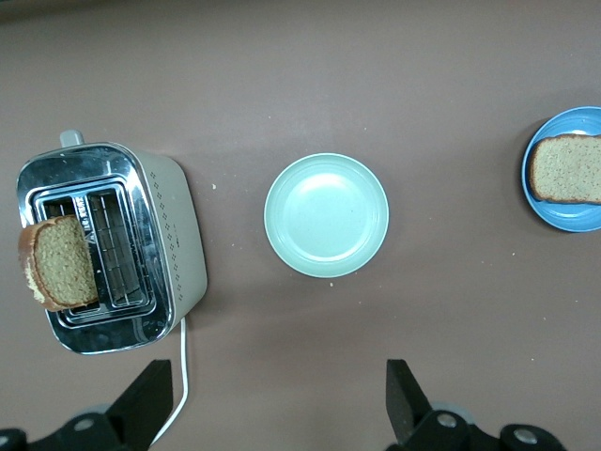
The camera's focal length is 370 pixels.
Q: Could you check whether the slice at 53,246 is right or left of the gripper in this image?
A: left
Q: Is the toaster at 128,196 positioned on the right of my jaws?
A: no
